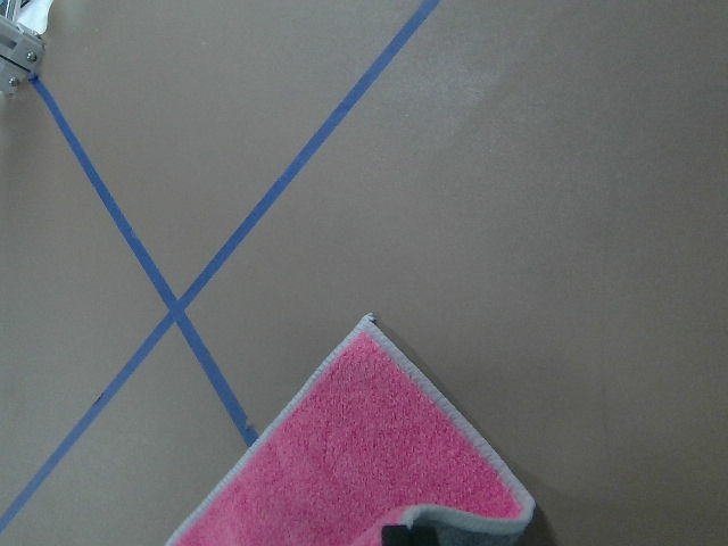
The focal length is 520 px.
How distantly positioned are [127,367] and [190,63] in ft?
0.823

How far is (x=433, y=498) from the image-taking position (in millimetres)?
256

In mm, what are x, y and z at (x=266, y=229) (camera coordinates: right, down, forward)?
(-66, -28, 353)

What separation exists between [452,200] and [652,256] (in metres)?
0.104

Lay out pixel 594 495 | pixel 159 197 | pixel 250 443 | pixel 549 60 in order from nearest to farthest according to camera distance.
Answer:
pixel 594 495, pixel 549 60, pixel 250 443, pixel 159 197

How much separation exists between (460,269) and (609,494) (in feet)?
0.410

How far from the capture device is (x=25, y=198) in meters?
0.511

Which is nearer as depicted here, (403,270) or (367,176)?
(403,270)

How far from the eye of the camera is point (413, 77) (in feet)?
1.066

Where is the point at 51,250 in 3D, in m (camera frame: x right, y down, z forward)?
(-0.280, -0.018, 0.470)

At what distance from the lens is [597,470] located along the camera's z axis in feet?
0.755

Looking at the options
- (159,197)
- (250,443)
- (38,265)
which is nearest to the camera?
(250,443)

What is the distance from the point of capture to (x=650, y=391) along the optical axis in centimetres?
22.8

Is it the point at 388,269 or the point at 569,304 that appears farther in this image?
the point at 388,269

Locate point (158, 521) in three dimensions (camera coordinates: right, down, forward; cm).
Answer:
(-13.3, 16.2, 33.9)

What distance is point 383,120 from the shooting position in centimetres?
32.8

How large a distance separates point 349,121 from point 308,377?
6.49 inches

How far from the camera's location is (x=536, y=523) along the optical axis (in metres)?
0.237

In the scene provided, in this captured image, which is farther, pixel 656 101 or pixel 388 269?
pixel 388 269

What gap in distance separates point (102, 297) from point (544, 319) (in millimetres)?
339

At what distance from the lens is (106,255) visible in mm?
431

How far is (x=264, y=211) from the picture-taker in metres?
0.358

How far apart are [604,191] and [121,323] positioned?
34.6cm
